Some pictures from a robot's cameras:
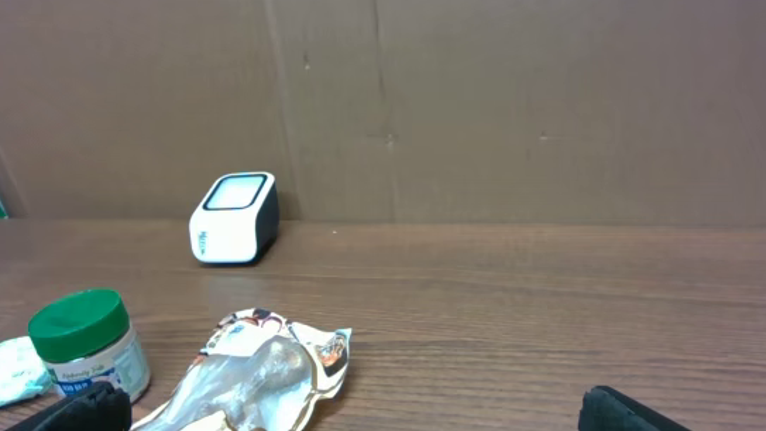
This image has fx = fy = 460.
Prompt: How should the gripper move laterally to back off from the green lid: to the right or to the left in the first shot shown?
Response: right

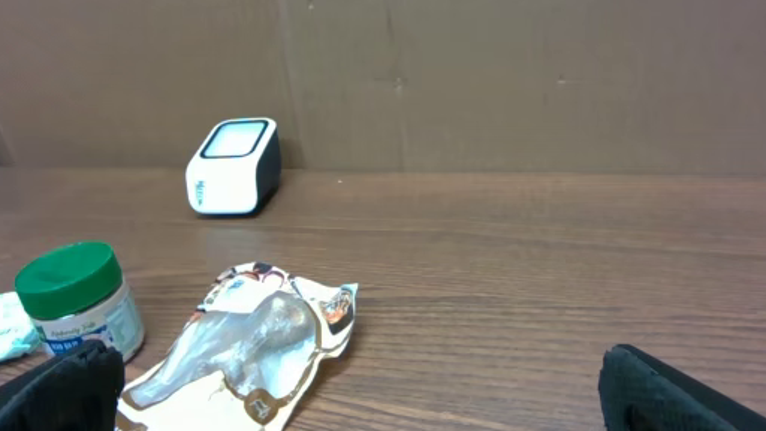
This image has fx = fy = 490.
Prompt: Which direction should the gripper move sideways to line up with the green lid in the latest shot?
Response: left

